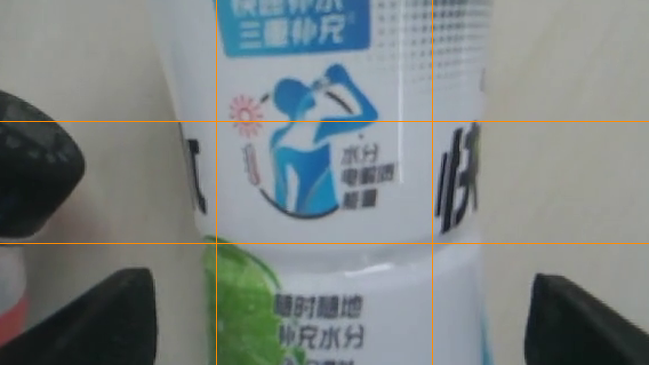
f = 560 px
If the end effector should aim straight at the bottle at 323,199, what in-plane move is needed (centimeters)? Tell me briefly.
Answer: Roughly 0 centimetres left and 3 centimetres up.
